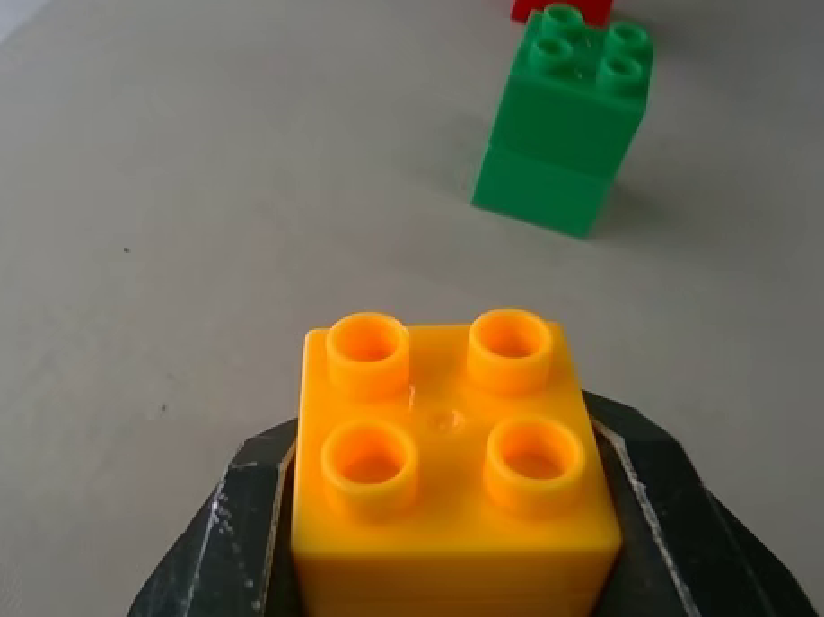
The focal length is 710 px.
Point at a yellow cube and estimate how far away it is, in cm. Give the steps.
Pixel: (447, 497)
Endpoints: (295, 507), (609, 499)
Span in pixels = √((609 - 295)² + (507 - 499)²) = 314 px
Real span ≈ 3.2 cm
Depth = focal length · real span / span in pixels = 710 · 3.2 / 314 = 7.2 cm
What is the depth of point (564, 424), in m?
0.08
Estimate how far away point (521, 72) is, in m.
0.16
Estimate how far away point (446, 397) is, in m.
0.08
